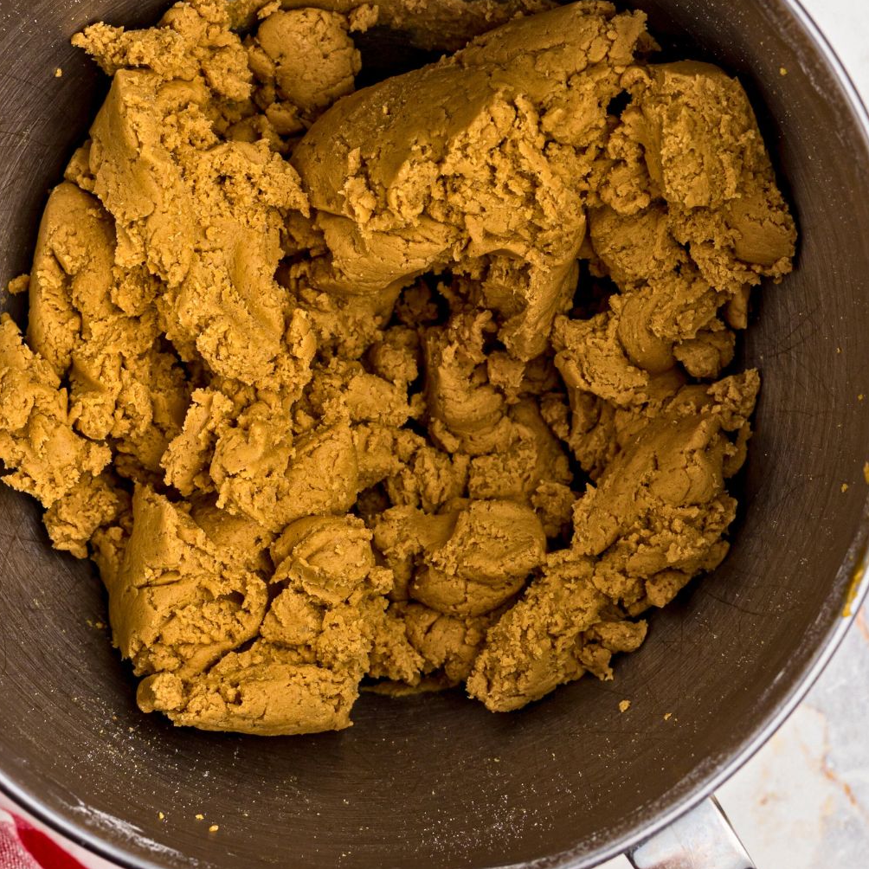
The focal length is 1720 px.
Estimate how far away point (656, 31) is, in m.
0.42
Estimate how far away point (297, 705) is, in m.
0.41
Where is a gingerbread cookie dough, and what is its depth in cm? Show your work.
Pixel: (387, 347)
Endpoints: (57, 546), (748, 110)
Span in pixels = sqrt((748 - 57)**2 + (546 - 110)**2) = 817 px
True span ~ 19.9 cm
Distance from the camera = focal length * true span / span in pixels = 1720 * 19.9 / 817 = 41.9 cm
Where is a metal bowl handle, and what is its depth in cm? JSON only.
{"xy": [692, 861], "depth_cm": 37.4}
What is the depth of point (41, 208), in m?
0.43
